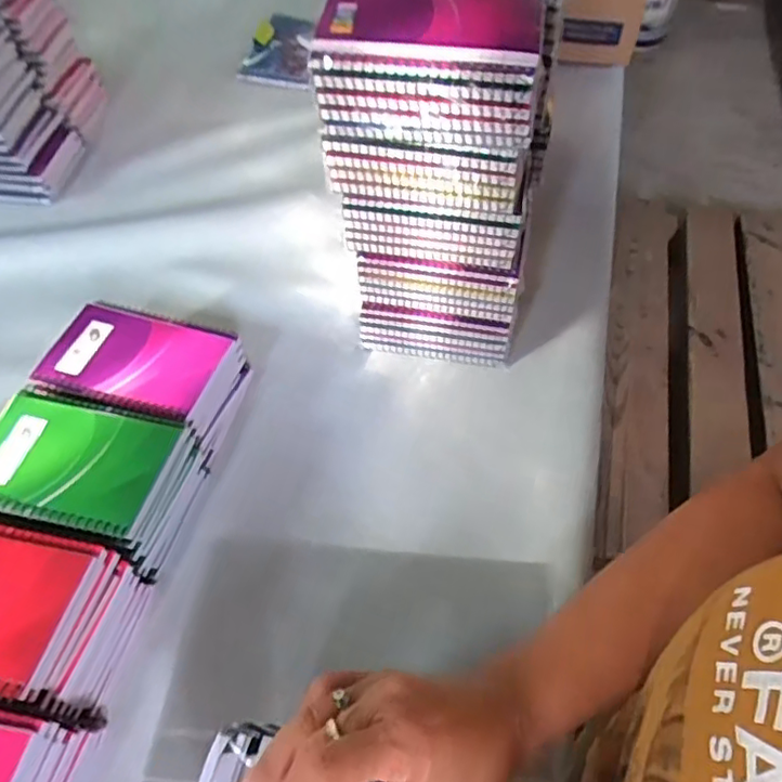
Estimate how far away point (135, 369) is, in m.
0.49
